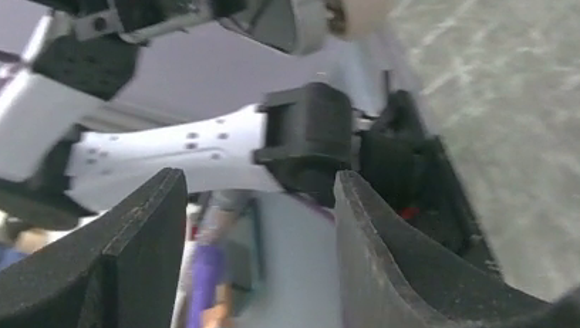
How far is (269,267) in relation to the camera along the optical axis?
2.683 feet

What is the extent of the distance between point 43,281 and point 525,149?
1.402 ft

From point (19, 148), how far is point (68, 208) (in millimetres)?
90

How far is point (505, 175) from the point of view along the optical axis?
467 mm

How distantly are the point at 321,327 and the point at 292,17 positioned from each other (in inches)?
21.78

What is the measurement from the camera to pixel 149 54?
0.795 meters

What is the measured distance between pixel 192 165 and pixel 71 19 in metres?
0.192

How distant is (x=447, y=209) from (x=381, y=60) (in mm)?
226

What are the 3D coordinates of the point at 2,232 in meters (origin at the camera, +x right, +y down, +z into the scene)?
(-1.339, 0.312, 2.884)

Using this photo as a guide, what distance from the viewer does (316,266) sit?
69.5 centimetres

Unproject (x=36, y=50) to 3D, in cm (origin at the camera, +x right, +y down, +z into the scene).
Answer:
(-16.2, -7.3, 38.6)

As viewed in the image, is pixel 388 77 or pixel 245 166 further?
pixel 388 77

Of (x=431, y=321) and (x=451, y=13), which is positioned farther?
(x=451, y=13)

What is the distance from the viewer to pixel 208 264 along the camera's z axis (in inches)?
37.18

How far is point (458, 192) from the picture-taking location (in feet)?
1.673

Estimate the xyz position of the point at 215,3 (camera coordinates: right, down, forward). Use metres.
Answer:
(-0.022, -0.047, 0.177)

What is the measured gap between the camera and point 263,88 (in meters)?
0.852

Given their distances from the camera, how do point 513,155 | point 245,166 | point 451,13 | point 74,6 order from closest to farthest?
point 74,6, point 513,155, point 245,166, point 451,13

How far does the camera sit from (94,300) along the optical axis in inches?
3.13

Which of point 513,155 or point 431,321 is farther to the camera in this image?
point 513,155

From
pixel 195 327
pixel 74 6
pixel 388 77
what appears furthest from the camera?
pixel 195 327

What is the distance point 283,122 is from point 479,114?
0.162 m

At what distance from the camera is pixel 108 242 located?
0.317 ft
